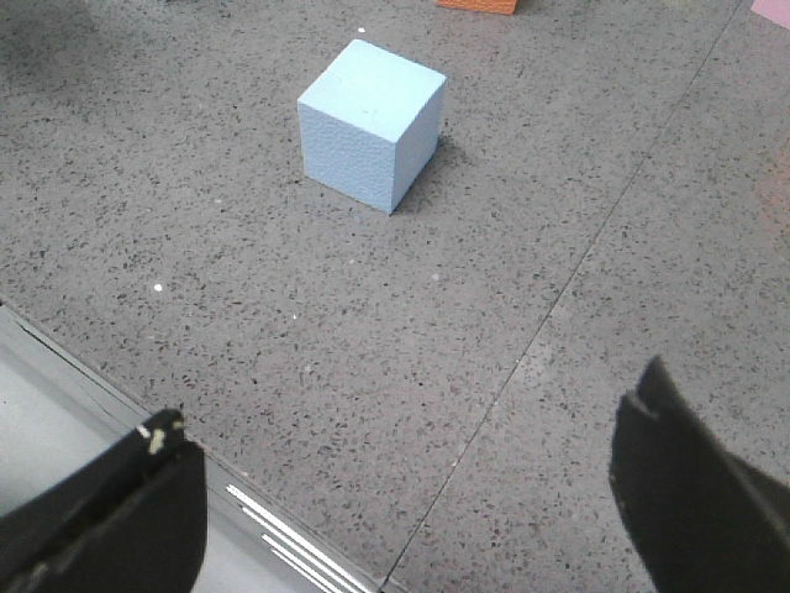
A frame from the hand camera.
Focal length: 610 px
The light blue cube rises six centimetres from the table.
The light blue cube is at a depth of thirty-one centimetres.
